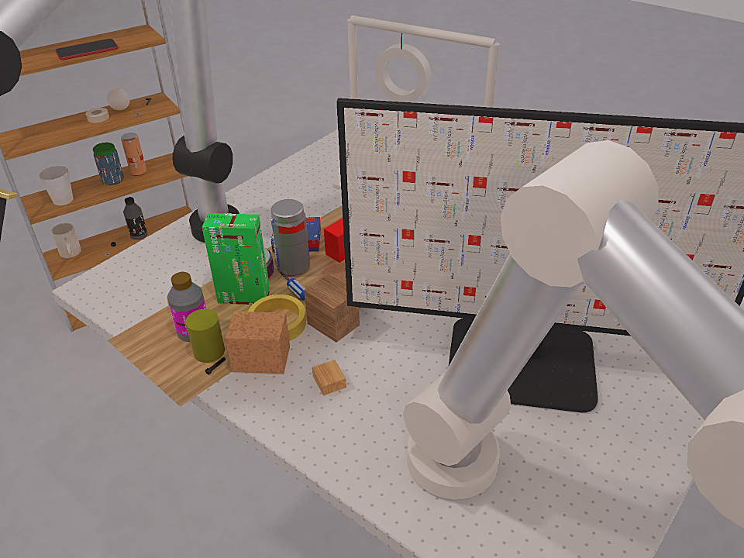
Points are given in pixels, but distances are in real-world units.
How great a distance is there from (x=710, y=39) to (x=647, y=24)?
1.348 ft

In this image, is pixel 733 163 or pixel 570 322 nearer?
pixel 733 163

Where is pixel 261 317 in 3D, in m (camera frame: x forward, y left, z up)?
(1.061, 0.168, -0.058)

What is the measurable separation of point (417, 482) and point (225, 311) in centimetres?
46.3

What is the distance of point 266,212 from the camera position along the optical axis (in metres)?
1.41

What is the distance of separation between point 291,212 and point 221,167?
0.597 feet

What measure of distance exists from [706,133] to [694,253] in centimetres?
16.9

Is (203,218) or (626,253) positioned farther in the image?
(203,218)

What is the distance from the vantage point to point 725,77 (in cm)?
388.6

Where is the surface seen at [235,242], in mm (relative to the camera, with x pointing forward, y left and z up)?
(1111, 218, 59)

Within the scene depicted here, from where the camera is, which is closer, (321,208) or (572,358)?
(572,358)

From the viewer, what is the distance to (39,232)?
282.7 centimetres

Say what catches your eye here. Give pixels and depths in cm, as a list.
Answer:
- bottle (184, 301): 107.7 cm
- box (258, 342): 102.7 cm

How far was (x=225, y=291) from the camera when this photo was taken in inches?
46.44

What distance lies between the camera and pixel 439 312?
3.395 feet

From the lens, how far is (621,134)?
81.0 centimetres

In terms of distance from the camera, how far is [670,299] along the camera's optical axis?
49.2 centimetres

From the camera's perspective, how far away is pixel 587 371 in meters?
1.05
